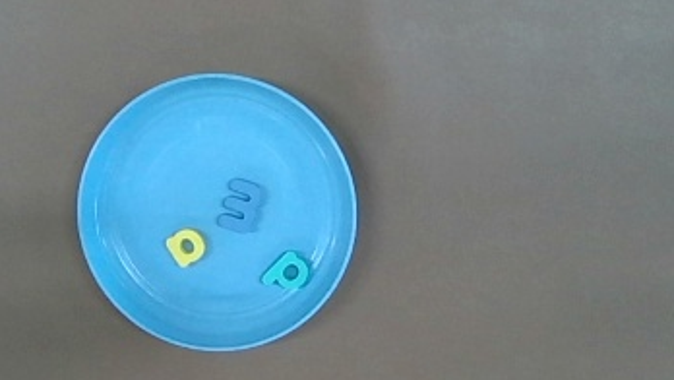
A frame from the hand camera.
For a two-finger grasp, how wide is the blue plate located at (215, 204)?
My estimate is 197 mm.
